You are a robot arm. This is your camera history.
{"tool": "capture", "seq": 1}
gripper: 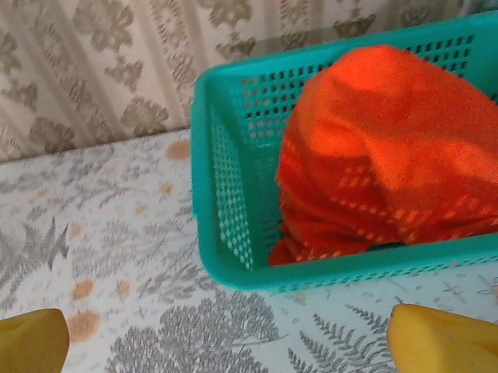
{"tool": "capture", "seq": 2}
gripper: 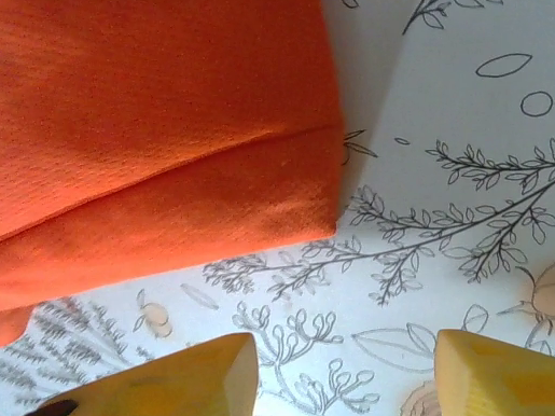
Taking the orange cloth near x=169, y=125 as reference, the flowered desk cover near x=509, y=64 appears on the right side in the photo.
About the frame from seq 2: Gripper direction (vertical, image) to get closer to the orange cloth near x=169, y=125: up.
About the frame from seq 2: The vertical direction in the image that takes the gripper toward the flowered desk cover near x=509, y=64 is up.
